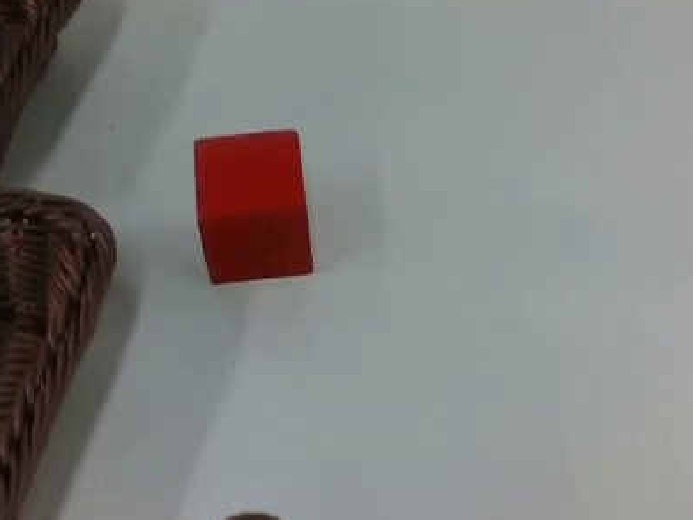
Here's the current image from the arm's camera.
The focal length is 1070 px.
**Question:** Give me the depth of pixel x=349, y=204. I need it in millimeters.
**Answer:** 526 mm

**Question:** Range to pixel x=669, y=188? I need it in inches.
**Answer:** 20.5 in

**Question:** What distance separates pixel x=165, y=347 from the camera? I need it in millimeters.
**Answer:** 476 mm

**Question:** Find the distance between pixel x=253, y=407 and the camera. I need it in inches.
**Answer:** 17.8 in

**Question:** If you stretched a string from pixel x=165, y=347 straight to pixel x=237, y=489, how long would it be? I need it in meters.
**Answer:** 0.080 m

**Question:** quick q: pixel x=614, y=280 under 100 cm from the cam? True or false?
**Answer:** true

